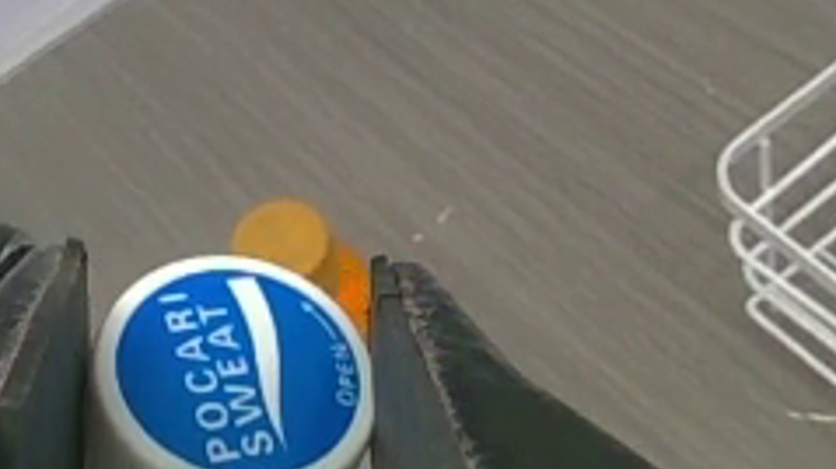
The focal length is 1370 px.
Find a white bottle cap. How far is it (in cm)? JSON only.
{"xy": [229, 428], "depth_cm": 12.7}
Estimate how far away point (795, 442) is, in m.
0.55
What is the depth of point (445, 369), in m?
0.11
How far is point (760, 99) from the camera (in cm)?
65.3
